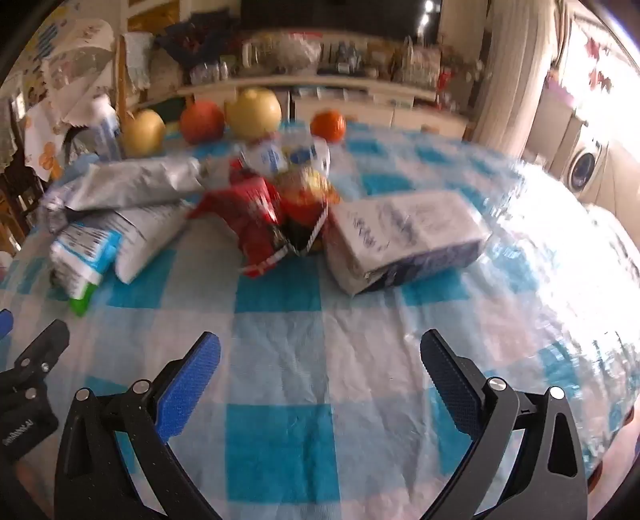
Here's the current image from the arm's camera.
What is the Euclidean distance between the yellow-orange packet at (306,188) and the red snack wrapper at (248,216)? [cm]
=> 5.2
What's the spatial distance between the blue logo at (276,154) and the red apple at (202,120)? [cm]
=> 17.6
How far off is the blue logo at (276,154) from whoever took this picture? [cm]
=> 22.6
